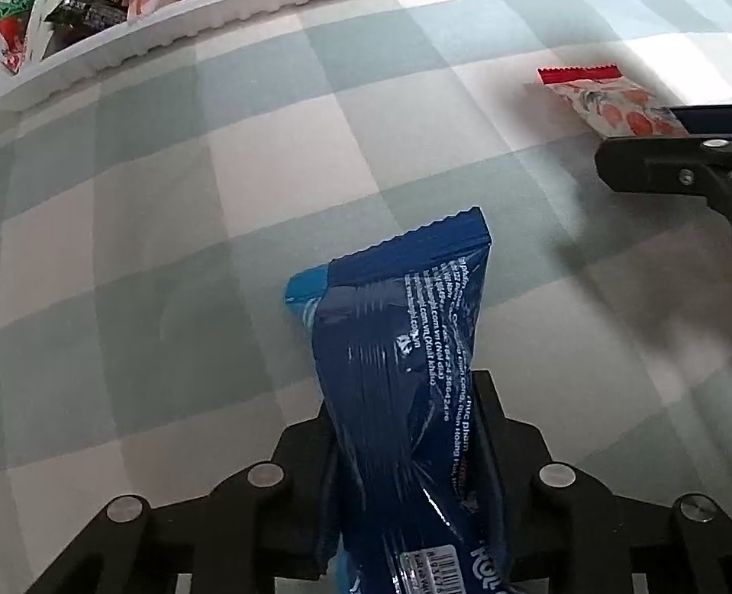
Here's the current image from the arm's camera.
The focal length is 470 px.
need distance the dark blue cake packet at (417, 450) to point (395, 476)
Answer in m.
0.007 m
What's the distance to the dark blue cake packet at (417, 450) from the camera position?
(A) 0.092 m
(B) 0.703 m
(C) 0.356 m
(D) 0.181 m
A
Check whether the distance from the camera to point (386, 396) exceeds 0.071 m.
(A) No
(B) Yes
B
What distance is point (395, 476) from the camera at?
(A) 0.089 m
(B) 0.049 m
A
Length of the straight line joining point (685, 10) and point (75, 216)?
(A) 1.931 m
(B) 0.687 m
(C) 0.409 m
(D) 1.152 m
C
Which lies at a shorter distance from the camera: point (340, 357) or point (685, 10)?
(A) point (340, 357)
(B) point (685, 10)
A
